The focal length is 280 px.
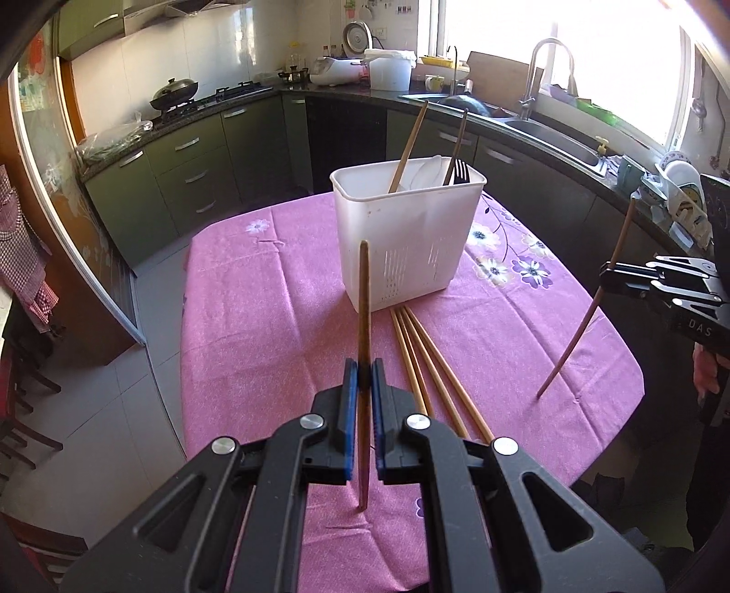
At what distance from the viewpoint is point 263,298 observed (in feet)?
1.146

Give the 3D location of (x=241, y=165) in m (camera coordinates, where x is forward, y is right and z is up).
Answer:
(1.503, -0.758, 0.835)

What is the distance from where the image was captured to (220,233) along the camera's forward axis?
1.462 feet

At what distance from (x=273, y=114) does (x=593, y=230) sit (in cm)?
174.0

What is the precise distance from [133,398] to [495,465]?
4.698ft

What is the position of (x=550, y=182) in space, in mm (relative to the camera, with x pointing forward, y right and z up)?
(614, 532, 329)

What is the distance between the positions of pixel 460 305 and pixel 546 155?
602mm

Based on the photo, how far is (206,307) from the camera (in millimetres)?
340

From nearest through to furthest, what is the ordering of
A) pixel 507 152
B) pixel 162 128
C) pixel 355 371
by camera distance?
pixel 355 371 < pixel 507 152 < pixel 162 128

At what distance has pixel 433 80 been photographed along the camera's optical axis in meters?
1.039

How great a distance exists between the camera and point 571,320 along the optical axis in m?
0.321

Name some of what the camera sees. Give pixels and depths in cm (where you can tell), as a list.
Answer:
- white utensil holder (406, 233): 25.0 cm
- brown chopstick (364, 310)
- sink (561, 137): 77.0 cm
- table (256, 292): 35.6 cm

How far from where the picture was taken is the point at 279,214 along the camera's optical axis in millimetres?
475

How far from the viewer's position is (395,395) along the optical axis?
9.4cm

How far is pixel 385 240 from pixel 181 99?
1775mm

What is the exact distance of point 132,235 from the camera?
48.15 inches

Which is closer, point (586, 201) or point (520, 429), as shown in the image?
point (520, 429)

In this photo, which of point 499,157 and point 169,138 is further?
point 169,138
